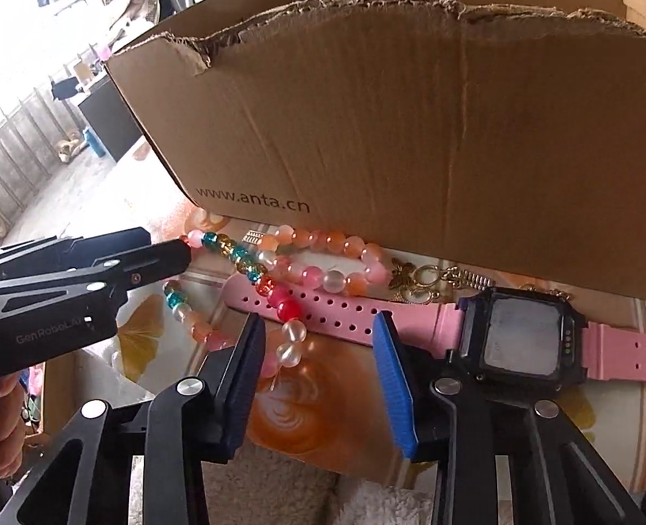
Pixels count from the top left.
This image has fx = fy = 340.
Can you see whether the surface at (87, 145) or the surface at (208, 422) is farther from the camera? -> the surface at (87, 145)
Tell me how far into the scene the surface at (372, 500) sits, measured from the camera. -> 10.2cm
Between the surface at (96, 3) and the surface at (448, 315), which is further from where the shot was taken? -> the surface at (96, 3)
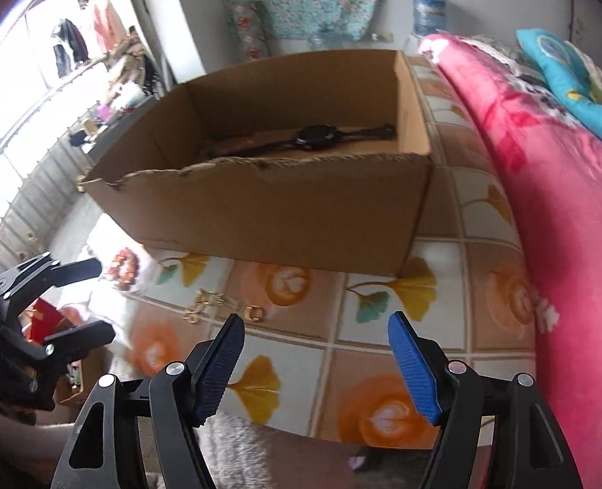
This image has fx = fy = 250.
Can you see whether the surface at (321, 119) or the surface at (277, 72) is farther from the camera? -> the surface at (321, 119)
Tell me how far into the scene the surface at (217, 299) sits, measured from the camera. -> 21.0cm
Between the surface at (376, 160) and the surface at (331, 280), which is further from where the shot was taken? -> the surface at (331, 280)
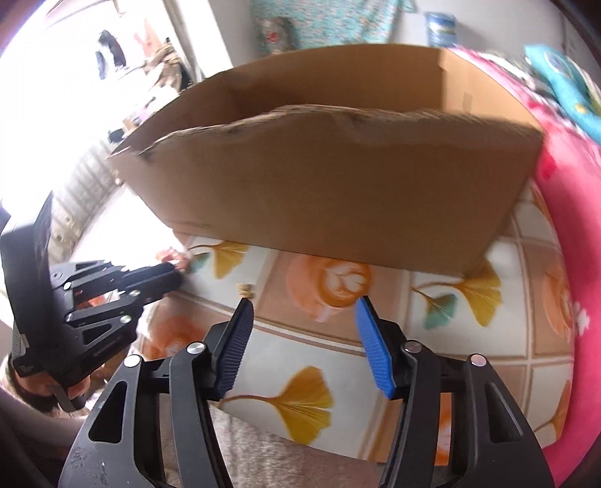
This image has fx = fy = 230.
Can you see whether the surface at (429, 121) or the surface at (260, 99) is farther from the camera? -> the surface at (260, 99)
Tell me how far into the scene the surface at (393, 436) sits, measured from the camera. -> 8.8cm
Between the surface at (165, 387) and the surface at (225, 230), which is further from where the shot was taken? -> the surface at (225, 230)
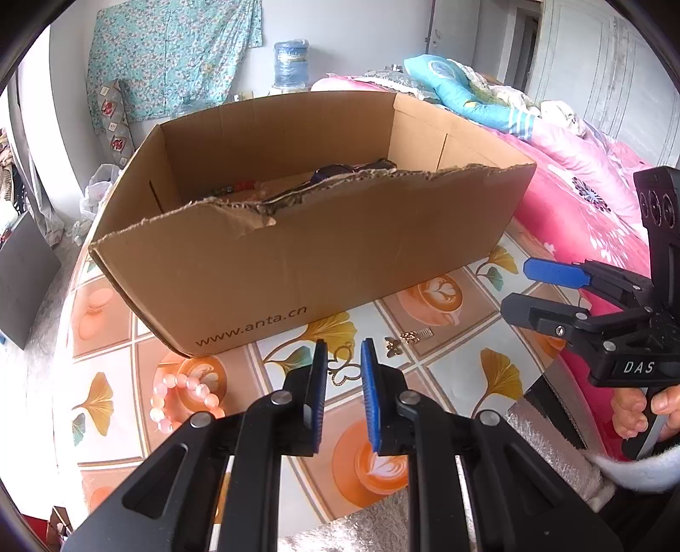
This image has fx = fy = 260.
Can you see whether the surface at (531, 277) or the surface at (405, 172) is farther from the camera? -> the surface at (531, 277)
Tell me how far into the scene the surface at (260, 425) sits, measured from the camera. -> 6.4cm
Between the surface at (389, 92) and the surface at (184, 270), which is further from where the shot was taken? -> the surface at (389, 92)
